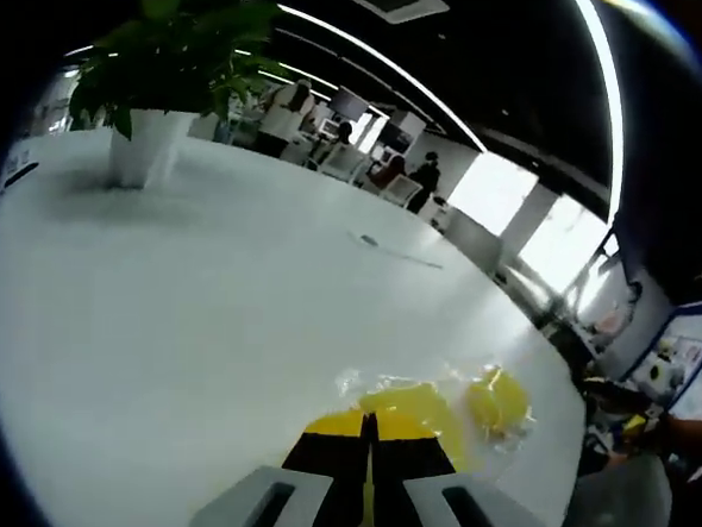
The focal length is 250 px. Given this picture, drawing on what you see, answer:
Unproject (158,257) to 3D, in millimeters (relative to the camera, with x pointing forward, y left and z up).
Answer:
(200, 194, 13)

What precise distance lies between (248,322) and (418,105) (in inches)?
240.80

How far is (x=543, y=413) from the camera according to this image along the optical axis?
274mm

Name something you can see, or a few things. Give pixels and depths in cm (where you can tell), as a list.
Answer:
- round block (497,399): 19.9 cm
- plant (156,77)
- square block (408,402)

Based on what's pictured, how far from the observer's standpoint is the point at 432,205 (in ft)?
14.687

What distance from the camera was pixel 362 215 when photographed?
69.1cm

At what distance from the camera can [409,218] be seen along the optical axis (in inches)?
42.97

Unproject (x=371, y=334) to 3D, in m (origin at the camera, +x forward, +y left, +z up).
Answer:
(0.265, -0.022, -0.077)

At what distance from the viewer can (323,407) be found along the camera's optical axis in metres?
0.162

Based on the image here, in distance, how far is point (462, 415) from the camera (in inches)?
8.25

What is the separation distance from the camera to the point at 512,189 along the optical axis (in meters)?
4.304

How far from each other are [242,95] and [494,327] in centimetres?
70.5

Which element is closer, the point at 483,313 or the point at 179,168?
the point at 179,168

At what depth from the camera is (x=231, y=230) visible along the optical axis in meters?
0.308

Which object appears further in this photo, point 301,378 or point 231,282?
point 231,282

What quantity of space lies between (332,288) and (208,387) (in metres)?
0.197

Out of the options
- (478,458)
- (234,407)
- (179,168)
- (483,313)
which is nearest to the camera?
(234,407)

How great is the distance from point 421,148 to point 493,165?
2.081 m
